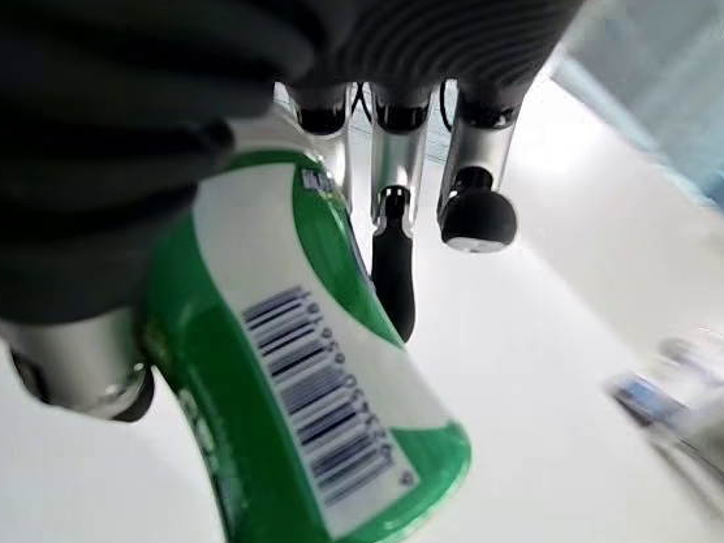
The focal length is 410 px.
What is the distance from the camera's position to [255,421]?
73 mm

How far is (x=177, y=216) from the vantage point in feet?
0.211

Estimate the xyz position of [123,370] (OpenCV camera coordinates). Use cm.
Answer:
(-4.6, 1.9, 7.8)

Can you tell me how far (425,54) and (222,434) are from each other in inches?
3.09

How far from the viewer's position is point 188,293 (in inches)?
3.17

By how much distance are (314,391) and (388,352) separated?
18mm

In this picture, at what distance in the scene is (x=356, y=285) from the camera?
9.1 centimetres

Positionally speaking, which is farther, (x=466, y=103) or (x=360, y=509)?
(x=466, y=103)

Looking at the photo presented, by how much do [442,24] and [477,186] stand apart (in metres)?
0.051

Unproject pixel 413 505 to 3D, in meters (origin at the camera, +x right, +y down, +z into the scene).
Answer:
(0.009, 0.043, 0.074)

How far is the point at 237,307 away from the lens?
0.079 m

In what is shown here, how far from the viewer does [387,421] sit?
7.7 cm

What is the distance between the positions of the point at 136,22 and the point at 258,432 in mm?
62

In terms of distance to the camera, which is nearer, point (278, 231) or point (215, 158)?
point (215, 158)

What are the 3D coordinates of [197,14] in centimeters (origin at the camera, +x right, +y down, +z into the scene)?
(-1.9, -2.9, 4.8)

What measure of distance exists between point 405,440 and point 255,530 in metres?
0.030

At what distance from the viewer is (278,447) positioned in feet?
0.233

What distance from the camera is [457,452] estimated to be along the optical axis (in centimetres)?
8.3

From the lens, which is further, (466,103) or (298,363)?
(466,103)

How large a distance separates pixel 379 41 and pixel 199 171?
0.039 m

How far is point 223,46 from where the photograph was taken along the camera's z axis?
0.052m
